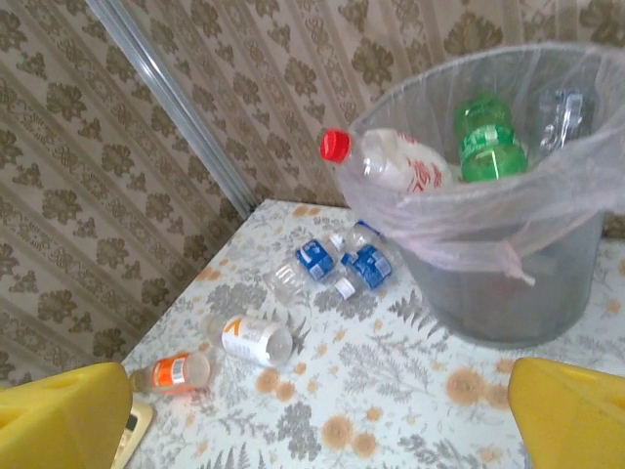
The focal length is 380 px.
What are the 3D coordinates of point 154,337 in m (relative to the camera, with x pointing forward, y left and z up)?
(0.786, 0.333, -0.214)

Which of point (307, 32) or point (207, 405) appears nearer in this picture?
point (307, 32)

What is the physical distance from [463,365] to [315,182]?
1.585 ft

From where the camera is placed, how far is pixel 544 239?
32.0 cm

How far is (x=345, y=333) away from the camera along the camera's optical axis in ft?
1.952

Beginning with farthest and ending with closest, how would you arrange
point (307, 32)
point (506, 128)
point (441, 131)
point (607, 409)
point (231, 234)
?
point (231, 234) → point (307, 32) → point (441, 131) → point (506, 128) → point (607, 409)

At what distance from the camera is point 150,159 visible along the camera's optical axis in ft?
2.752

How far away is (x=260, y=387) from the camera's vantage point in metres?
0.591

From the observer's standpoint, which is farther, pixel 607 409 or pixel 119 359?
pixel 119 359

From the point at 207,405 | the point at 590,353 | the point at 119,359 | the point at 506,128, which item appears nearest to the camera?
the point at 506,128

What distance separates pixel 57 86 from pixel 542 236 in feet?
2.657

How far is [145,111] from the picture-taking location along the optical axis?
819 mm

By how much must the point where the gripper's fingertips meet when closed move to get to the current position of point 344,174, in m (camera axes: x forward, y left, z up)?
(0.288, -0.028, 0.095)

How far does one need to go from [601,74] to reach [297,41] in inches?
15.90

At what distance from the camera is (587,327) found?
1.487ft

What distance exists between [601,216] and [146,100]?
2.723ft

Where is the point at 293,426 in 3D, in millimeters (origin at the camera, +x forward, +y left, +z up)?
(523, 30, -265)

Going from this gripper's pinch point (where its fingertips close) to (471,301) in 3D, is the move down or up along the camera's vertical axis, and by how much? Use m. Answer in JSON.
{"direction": "down", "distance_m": 0.039}

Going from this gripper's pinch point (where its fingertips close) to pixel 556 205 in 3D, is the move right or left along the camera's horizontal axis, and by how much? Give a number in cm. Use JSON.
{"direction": "right", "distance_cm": 17.4}

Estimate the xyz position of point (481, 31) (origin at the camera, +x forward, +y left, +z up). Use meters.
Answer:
(0.440, -0.194, 0.236)

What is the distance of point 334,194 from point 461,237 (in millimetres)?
512

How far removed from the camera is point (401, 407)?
47.9 centimetres

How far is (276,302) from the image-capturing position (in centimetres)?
70.9

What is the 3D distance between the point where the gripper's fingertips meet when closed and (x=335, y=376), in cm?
48.8

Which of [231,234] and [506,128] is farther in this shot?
[231,234]

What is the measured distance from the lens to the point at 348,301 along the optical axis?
0.640 meters

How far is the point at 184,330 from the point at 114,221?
0.897 feet
